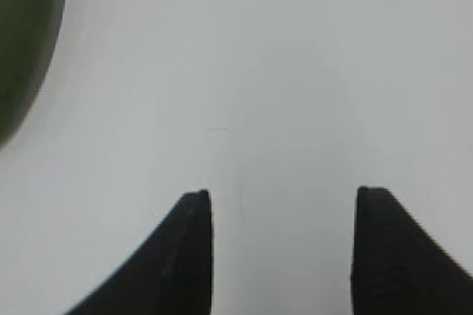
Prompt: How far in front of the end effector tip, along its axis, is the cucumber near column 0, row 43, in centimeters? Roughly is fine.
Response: 26 cm.

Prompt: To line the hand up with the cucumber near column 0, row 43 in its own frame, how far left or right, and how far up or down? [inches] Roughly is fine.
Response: Left 7 in and down 2 in.

